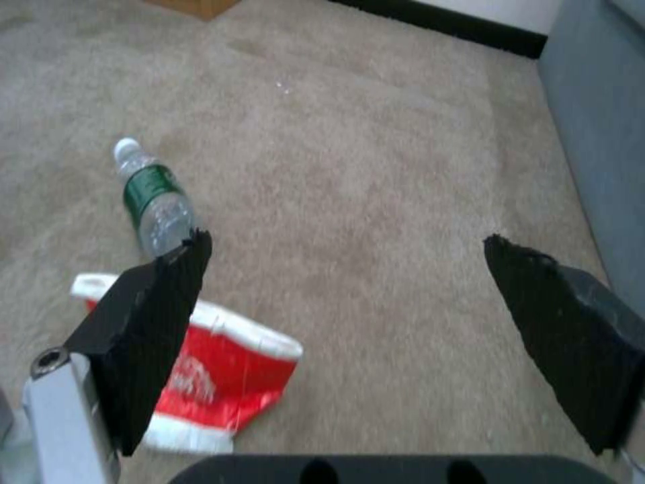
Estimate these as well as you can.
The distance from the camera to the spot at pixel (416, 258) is 39.3 cm.
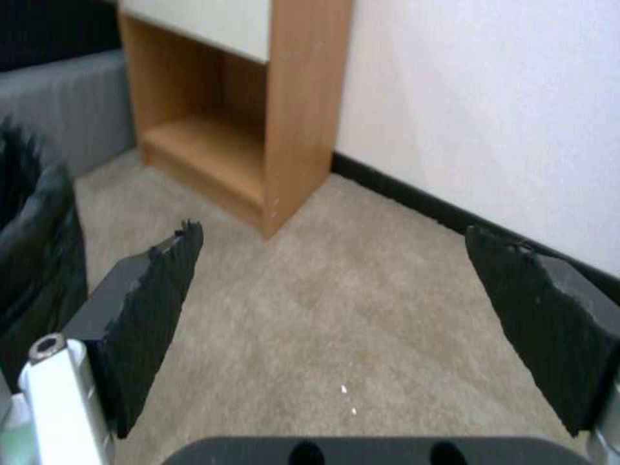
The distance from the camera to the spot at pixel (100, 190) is 71.0 cm.
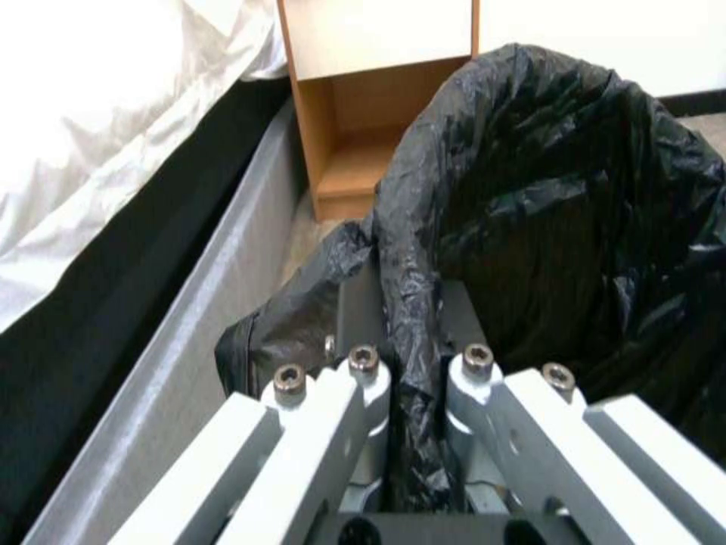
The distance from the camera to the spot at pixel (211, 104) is 54.7 cm.
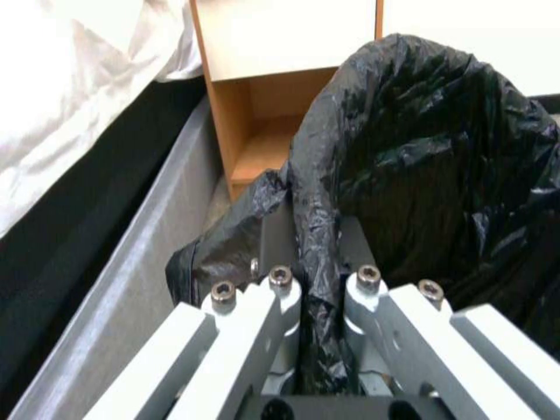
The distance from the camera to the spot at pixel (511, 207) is 17.9 cm.
